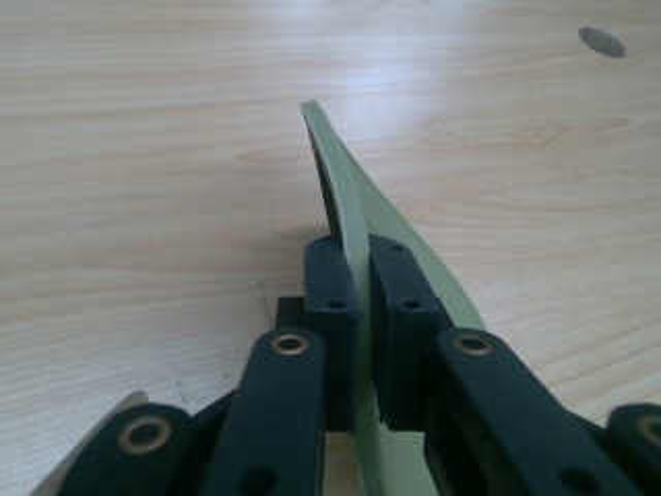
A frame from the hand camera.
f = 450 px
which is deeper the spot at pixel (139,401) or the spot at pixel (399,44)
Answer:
the spot at pixel (399,44)
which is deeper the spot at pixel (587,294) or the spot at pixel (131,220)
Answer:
the spot at pixel (587,294)
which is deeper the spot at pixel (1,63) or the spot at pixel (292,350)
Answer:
the spot at pixel (1,63)
